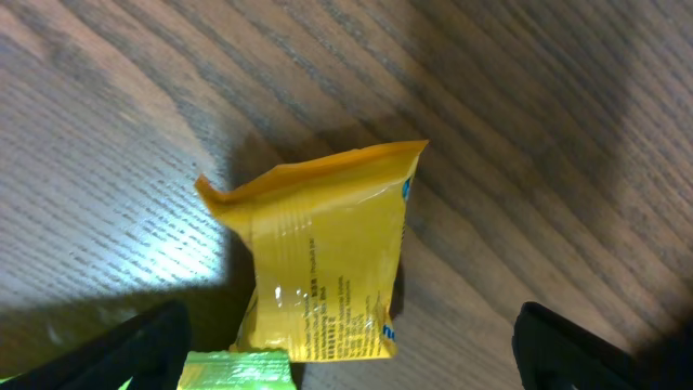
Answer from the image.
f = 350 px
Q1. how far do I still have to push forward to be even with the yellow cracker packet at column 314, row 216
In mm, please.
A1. 6 millimeters

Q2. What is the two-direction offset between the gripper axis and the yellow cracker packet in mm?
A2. left: 8 millimeters / up: 29 millimeters

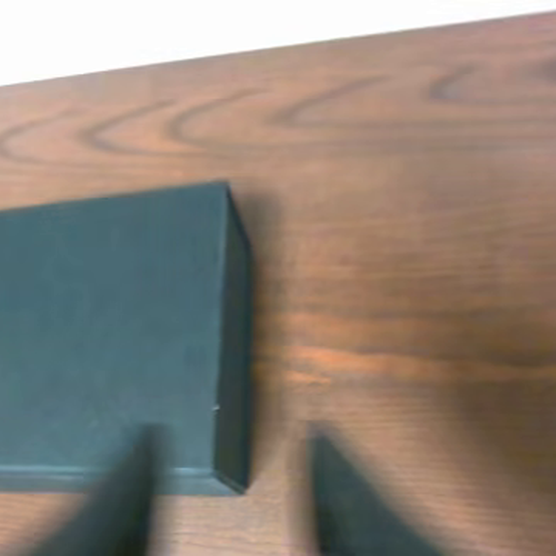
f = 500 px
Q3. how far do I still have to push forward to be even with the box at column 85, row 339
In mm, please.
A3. 179 millimeters

